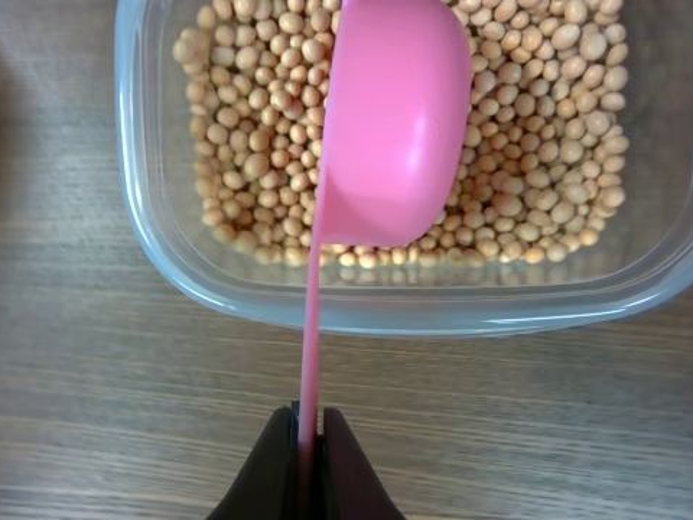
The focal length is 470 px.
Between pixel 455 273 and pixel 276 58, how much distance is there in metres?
0.09

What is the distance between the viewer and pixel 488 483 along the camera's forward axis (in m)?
0.20

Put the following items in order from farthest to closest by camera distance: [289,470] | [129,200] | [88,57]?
[88,57], [129,200], [289,470]

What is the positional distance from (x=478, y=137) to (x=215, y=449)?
17.1cm

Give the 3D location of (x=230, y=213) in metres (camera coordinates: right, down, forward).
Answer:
(-0.038, -0.015, 0.152)

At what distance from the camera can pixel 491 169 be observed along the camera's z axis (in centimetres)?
16.2

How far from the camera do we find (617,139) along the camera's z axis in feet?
0.49

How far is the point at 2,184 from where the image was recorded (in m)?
0.20

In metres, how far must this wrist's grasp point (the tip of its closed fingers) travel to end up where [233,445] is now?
0.13

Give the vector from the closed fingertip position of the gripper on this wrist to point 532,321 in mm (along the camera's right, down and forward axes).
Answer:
(57, -18, 33)

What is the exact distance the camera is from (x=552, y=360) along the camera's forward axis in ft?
0.66

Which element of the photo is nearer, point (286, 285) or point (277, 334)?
point (286, 285)

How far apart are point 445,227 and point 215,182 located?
0.260 ft

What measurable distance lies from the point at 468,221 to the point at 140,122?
0.11m

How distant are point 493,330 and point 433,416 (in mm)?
88

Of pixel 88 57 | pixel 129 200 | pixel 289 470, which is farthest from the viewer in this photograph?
pixel 88 57

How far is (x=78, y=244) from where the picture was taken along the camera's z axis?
0.20m

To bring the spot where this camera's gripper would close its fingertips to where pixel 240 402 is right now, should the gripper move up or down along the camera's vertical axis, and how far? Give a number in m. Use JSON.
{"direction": "down", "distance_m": 0.029}

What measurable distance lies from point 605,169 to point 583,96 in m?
0.02

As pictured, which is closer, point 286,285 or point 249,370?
point 286,285

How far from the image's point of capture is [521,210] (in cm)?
16.0

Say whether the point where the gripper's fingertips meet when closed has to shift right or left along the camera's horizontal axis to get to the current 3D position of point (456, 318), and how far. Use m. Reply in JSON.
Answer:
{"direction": "right", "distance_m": 0.037}

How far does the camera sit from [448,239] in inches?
6.46

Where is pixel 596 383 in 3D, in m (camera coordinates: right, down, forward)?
(0.102, 0.051, 0.200)

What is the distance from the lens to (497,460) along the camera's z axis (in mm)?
204

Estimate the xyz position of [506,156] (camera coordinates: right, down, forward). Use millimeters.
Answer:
(53, -35, 162)

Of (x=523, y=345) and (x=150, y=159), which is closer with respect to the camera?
(x=150, y=159)
